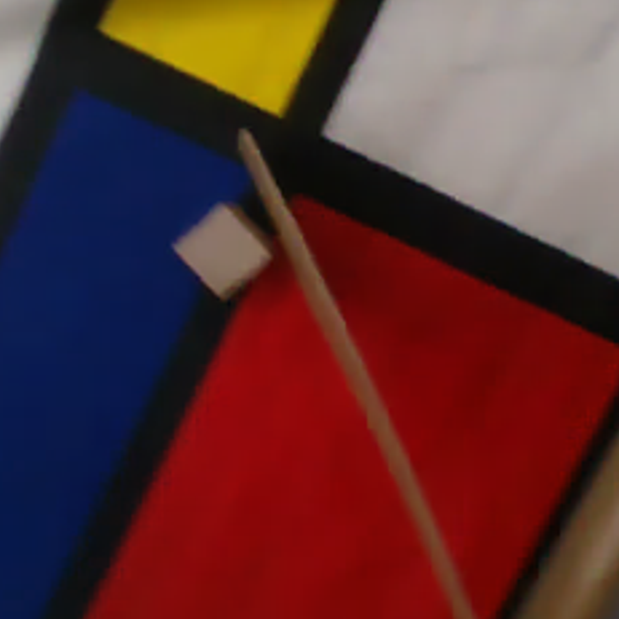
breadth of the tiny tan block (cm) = 3.1
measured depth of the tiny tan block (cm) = 50.2
